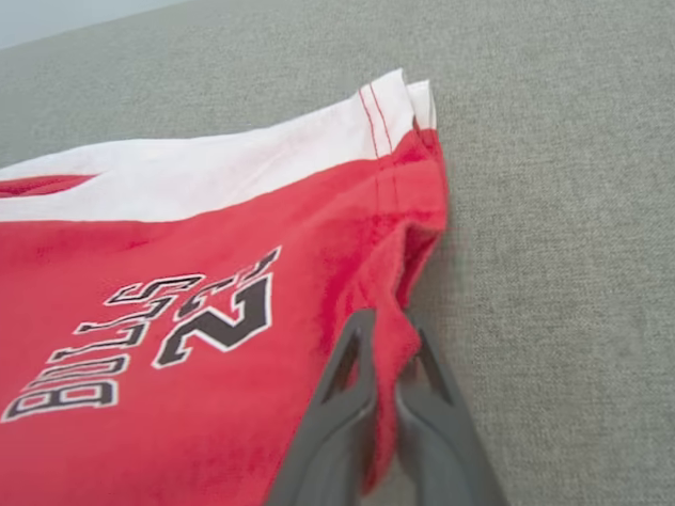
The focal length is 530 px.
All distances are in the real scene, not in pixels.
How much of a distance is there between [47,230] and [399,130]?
0.117m

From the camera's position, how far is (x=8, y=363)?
14.1 cm

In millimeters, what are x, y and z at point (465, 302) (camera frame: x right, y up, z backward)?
(37, -14, -148)

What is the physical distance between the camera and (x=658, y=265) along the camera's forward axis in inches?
5.37

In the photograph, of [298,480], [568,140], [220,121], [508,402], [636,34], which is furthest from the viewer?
[220,121]

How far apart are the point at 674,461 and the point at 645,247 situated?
5.9 cm

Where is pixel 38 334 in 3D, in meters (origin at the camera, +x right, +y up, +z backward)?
(-0.078, -0.022, -0.146)

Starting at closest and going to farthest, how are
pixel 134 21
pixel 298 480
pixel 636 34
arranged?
pixel 298 480, pixel 636 34, pixel 134 21

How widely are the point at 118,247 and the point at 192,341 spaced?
0.069 m

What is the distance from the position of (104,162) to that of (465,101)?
0.140 metres

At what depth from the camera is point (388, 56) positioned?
0.767 feet

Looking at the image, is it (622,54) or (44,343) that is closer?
(44,343)

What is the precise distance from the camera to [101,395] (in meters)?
0.121

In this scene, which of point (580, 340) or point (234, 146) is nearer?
point (580, 340)

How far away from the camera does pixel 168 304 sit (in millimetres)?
138

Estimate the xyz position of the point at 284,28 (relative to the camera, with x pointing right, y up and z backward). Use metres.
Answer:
(-0.027, 0.119, -0.285)

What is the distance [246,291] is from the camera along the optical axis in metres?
0.122

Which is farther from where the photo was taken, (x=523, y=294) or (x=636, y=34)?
(x=636, y=34)

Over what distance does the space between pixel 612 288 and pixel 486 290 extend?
3.5 centimetres

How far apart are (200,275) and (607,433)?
4.41 inches

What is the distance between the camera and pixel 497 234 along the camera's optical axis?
6.22 inches

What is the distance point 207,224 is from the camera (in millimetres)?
171

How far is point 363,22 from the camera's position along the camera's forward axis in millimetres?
263
